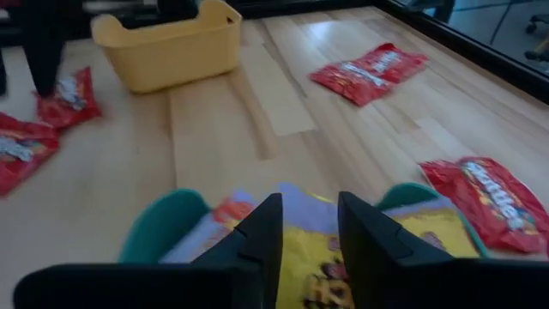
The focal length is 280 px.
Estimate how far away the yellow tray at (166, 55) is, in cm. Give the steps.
True span: about 13.8 cm
Opposite edges: (106, 56), (240, 36)
Span in pixels = sqrt((240 - 106)^2 + (56 - 36)^2) = 135 px
Depth = focal length * true span / span in pixels = 280 * 13.8 / 135 = 28.6 cm
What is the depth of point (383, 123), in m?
0.27
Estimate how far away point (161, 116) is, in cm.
28.3
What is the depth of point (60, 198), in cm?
21.0
